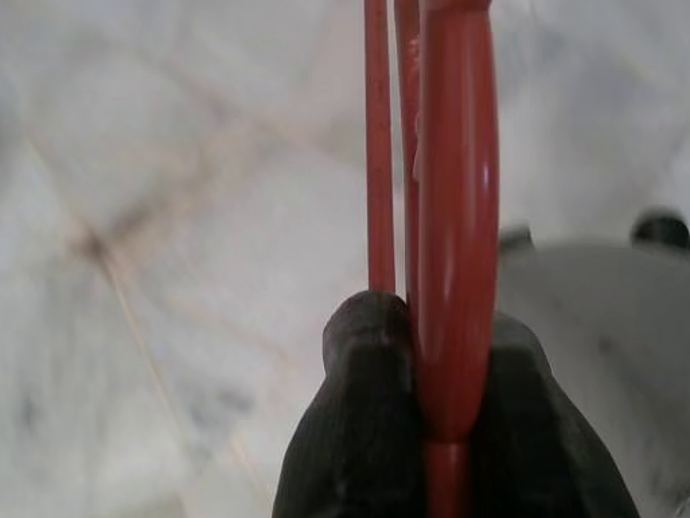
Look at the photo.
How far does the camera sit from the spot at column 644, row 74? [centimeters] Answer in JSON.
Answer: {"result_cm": 61.5}
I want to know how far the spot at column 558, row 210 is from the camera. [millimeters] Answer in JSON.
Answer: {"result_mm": 628}
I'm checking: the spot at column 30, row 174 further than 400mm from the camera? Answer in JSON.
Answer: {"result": true}
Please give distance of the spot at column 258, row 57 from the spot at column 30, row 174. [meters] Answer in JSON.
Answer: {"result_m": 0.297}
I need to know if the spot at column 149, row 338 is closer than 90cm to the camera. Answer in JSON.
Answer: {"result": true}
